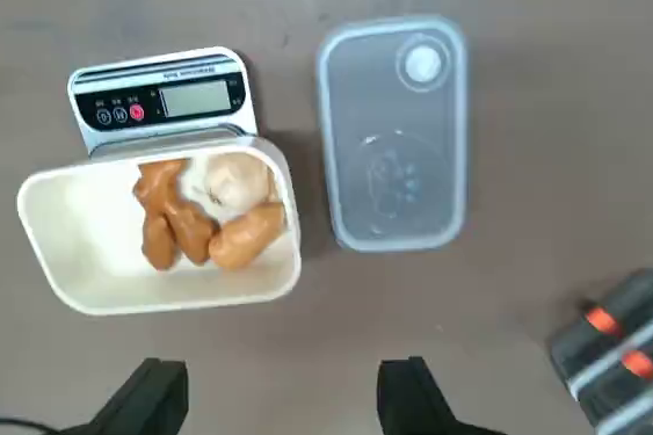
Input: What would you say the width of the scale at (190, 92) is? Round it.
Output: Approx. 0.06 m
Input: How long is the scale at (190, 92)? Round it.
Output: Approx. 0.15 m
